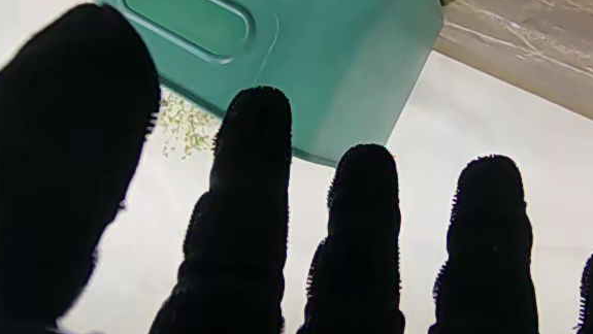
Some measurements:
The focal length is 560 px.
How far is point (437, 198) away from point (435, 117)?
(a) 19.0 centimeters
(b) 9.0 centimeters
(b) 9.0 centimeters
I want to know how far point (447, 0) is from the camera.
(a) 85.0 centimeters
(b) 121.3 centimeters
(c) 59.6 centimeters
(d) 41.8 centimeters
(d) 41.8 centimeters
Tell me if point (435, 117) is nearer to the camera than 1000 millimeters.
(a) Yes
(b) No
(a) Yes
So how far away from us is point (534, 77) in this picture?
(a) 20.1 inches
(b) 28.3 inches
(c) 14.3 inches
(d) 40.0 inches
(a) 20.1 inches
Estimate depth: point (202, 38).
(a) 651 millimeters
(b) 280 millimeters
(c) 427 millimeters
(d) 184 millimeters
(b) 280 millimeters
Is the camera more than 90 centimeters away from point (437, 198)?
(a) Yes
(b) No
(b) No
